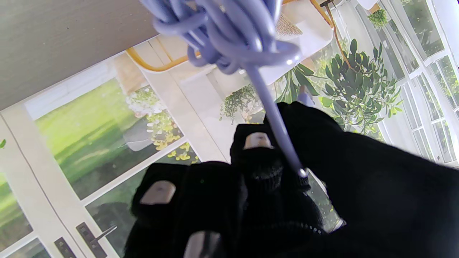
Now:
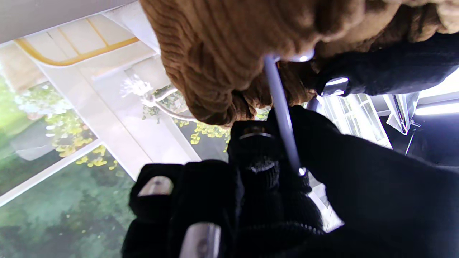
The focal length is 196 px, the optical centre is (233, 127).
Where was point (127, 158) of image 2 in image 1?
[206, 155]
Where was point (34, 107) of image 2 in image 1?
[139, 107]
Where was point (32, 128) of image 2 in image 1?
[137, 124]
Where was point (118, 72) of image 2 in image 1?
[201, 76]
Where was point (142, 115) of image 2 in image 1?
[219, 116]
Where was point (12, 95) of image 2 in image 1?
[123, 96]
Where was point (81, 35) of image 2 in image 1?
[173, 43]
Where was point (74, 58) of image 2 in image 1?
[167, 64]
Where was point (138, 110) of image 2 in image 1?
[217, 111]
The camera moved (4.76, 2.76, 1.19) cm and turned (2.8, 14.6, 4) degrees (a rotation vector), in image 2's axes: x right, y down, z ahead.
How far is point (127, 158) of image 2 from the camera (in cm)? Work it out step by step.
Match in image 1: (206, 155)
Lens distortion: small
With the camera's turn undone = (206, 155) rotated by (-2.8, -14.6, -4) degrees = (154, 171)
Disparity in x = 154 − 127 = 27 px
Pixels from centre = 154 − 233 = -79 px
Depth = (focal length × move right − pixels from centre × move ahead) ÷ disparity = (196 × 4.76 − (-79) × 1.19) ÷ 27 = (932.96 − (-94.01)) ÷ 27 = 1026.97 ÷ 27 = 38.0 cm
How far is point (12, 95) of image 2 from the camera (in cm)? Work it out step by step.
Match in image 1: (123, 96)
Lens distortion: too large to triangulate
Estimated depth ≈ 31.1 cm
